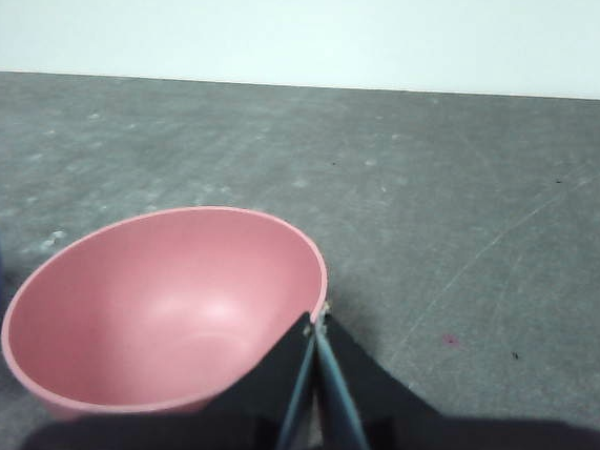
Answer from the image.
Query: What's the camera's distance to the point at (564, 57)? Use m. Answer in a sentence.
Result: The estimated depth of the point at (564, 57) from the camera is 0.651 metres.
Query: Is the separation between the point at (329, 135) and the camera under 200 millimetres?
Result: Nope.
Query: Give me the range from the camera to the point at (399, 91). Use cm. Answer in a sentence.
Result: The camera sees the point at (399, 91) at a depth of 72.2 centimetres.
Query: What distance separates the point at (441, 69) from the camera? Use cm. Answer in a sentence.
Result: In this image, the depth of the point at (441, 69) is roughly 70.4 centimetres.
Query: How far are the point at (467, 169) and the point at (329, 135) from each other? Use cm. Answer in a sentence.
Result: The distance from the point at (467, 169) to the point at (329, 135) is 17.7 centimetres.
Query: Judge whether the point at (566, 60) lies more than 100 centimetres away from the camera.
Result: Nope.
